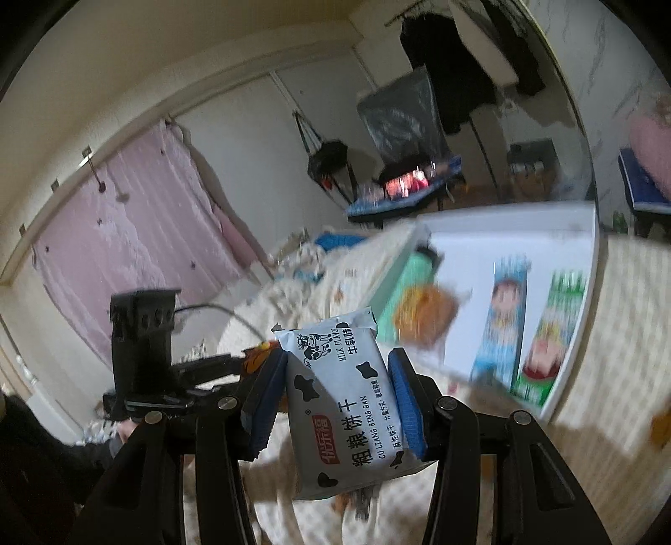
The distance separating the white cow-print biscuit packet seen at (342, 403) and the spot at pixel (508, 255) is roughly 24.9 cm.
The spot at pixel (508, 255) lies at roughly 24.0 cm from the camera.
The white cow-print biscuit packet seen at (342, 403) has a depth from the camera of 9.8 cm.
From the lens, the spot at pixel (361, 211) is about 102.2 cm away.
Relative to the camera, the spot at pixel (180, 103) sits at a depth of 107.1 cm.
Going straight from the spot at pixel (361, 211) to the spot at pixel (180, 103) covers 135.2 cm.
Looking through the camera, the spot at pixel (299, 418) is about 9.4 cm away.
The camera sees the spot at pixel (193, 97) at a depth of 109.5 cm.
